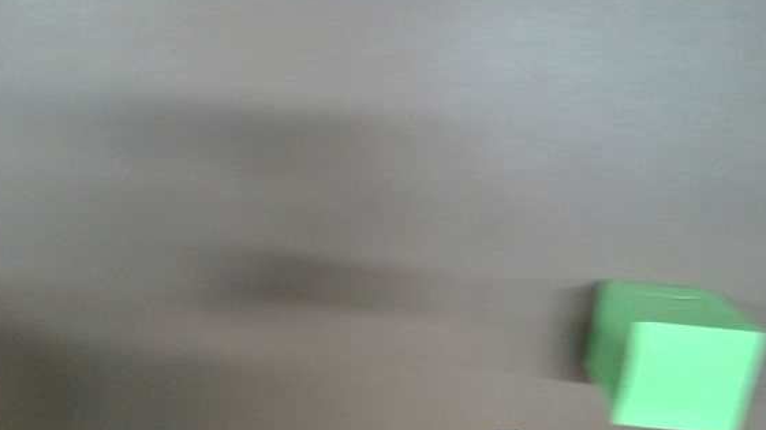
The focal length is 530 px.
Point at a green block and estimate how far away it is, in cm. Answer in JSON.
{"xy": [675, 358], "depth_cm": 26.4}
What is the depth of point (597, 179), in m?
0.298
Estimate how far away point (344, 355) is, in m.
0.345
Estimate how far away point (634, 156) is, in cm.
29.3
